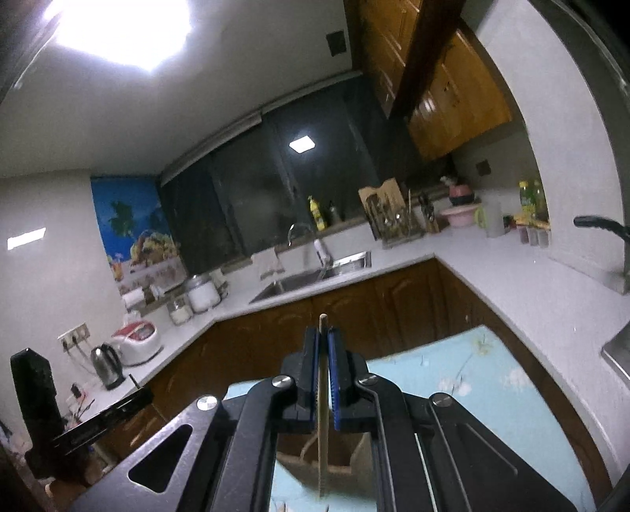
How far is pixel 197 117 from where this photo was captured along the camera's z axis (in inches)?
58.21

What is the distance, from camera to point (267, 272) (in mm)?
1952

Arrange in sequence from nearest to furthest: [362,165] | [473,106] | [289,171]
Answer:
[473,106] < [362,165] < [289,171]

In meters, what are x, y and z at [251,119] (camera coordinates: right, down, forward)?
(-0.609, -1.332, 1.785)

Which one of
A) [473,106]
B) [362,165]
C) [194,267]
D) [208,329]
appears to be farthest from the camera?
[194,267]

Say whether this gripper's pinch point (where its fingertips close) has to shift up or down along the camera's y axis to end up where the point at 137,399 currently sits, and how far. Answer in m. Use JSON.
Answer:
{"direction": "down", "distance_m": 0.088}

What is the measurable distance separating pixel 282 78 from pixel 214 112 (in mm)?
610

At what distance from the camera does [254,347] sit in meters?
1.527

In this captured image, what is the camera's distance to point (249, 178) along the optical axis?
6.506 ft

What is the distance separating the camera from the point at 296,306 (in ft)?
4.528

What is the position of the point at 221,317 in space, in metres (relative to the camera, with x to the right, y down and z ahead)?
(-0.664, 0.316, 1.511)

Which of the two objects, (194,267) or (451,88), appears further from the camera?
(194,267)

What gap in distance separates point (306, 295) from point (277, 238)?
2.818 feet

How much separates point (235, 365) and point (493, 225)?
1.792 m

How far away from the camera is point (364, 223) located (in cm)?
171.3

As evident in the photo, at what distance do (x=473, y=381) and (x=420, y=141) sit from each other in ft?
5.082

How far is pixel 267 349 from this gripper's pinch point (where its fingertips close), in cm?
150.5

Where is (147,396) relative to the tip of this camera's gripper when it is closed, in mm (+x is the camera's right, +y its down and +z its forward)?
(-175, 90, 43)

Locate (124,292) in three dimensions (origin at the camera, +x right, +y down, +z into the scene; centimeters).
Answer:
(-155.2, 17.2, 145.8)

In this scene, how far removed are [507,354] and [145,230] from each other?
2570 mm

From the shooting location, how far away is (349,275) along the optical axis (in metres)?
1.345

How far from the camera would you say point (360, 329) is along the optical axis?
1.345 metres

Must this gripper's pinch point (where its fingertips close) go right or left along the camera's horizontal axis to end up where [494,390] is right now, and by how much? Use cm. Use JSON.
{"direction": "right", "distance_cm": 33.2}

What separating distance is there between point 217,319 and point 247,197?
1.106 metres

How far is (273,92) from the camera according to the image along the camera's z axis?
1573mm

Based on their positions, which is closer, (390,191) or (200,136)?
(390,191)

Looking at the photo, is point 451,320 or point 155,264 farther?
point 155,264
